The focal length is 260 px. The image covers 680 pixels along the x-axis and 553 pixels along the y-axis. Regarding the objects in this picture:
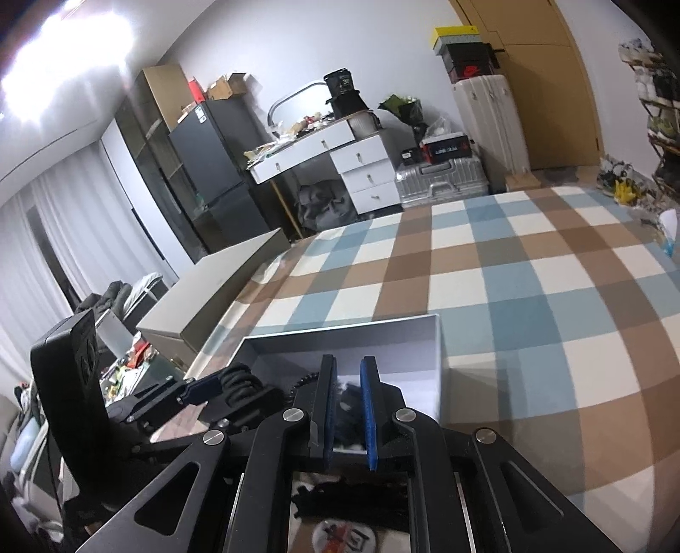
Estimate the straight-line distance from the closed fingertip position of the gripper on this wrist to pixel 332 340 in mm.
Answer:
81

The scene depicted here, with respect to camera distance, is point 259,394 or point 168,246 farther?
point 168,246

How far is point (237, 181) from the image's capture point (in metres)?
1.687

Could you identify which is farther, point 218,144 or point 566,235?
point 218,144

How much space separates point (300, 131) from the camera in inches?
57.53

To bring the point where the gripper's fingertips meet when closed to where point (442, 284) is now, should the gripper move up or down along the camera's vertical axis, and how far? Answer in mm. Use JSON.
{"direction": "up", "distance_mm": 50}

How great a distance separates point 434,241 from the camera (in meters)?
0.369

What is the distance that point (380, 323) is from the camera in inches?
7.32

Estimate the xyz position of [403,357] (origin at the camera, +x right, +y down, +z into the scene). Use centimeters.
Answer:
(4.4, 4.9, 20.1)

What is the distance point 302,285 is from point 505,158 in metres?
1.368

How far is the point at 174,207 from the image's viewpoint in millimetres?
2115

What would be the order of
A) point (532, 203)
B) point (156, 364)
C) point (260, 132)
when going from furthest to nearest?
point (260, 132), point (156, 364), point (532, 203)

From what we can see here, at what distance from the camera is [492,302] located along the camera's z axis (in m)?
0.234

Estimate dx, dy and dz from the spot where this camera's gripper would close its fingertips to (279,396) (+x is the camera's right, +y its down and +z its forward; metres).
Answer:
(-0.047, 0.031, 0.034)

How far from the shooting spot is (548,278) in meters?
0.219

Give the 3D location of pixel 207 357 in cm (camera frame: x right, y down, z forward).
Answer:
(-22.1, 9.6, 36.2)

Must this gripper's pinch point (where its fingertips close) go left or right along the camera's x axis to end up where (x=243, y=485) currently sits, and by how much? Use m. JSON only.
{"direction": "left", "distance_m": 0.026}

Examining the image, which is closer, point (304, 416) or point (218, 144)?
point (304, 416)

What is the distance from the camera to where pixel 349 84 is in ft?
3.842

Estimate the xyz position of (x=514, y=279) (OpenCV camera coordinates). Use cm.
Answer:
(18.0, -1.7, 24.2)

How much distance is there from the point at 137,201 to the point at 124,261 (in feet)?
2.335

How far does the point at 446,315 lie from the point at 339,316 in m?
0.129

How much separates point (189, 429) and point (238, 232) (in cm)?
200.7

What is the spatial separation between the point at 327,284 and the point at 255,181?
175.0 cm

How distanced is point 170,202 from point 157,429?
275.8cm

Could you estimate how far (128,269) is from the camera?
7.478 feet

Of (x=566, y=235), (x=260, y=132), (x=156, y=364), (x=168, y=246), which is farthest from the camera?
(x=168, y=246)
